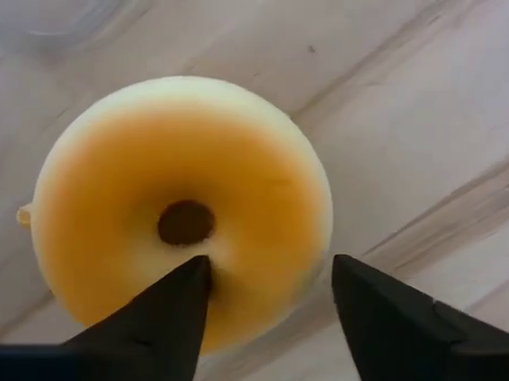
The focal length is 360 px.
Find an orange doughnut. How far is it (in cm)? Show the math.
Position in the image: (182, 178)
Opposite edges: (51, 150), (309, 279)
Size in the image = √((309 − 51)² + (279 − 150)²) = 288 px
True size ≈ 6.9 cm
Depth = focal length × true size / size in the image = 360 × 6.9 / 288 = 8.6 cm
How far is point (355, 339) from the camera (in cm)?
9.0
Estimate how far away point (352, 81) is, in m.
0.11
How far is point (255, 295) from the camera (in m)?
0.09
